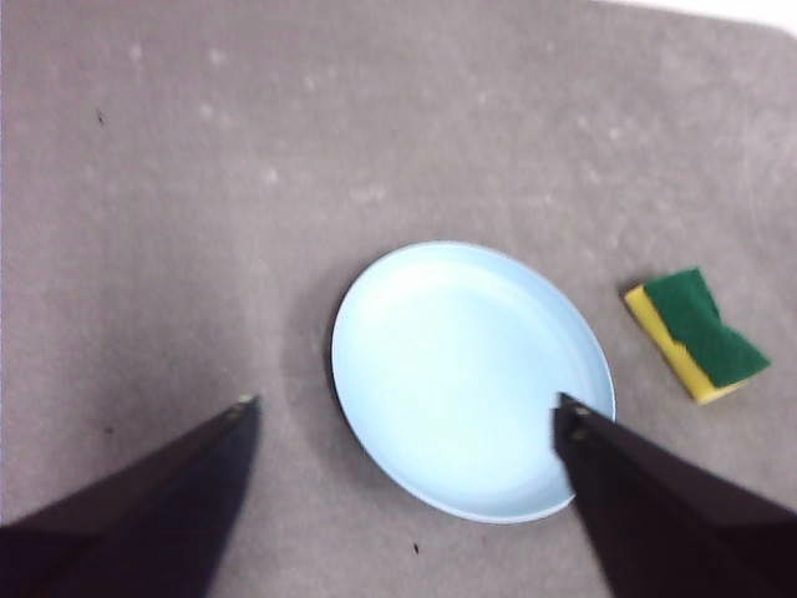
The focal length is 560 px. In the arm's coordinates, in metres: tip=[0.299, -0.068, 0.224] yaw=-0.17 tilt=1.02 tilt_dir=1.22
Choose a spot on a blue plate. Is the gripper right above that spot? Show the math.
Blue plate: pixel (457, 345)
Going straight down, the gripper lands at: (295, 585)
Error right in the picture: about 0.098 m
Error up in the picture: about 0.160 m
Picture right, in the arm's axes = (cos(yaw), sin(yaw)) = (cos(-0.17), sin(-0.17)) = (0.986, -0.169)
Picture up, in the arm's axes = (-sin(yaw), cos(yaw)) = (0.169, 0.986)
Move = error right * picture right + error up * picture up = 0.098 * (0.986, -0.169) + 0.160 * (0.169, 0.986) = (0.124, 0.141) m
New position = tip + move = (0.299, -0.068) + (0.124, 0.141) = (0.423, 0.073) m
Distance to move = sqrt(0.124^2 + 0.141^2) = 0.188 m
Lined up (within 0.02 m)? 0.188 >= 0.02, so no
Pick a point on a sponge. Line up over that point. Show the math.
Sponge: pixel (710, 355)
Going straight down, the gripper lands at: (295, 585)
Error right in the picture: about 0.304 m
Error up in the picture: about 0.173 m
Picture right, in the arm's axes = (cos(yaw), sin(yaw)) = (cos(-0.17), sin(-0.17)) = (0.986, -0.169)
Picture up, in the arm's axes = (-sin(yaw), cos(yaw)) = (0.169, 0.986)
Move = error right * picture right + error up * picture up = 0.304 * (0.986, -0.169) + 0.173 * (0.169, 0.986) = (0.329, 0.119) m
New position = tip + move = (0.299, -0.068) + (0.329, 0.119) = (0.628, 0.051) m
Distance to move = sqrt(0.329^2 + 0.119^2) = 0.350 m
Lined up before moving (within 0.02 m)? 0.350 >= 0.02, so no
